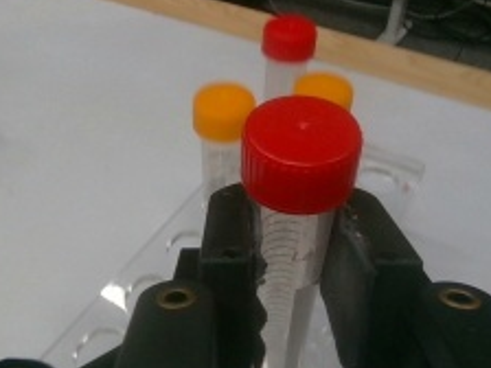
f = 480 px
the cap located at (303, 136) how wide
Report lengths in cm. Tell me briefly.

About 1.7 cm, judging by the image.

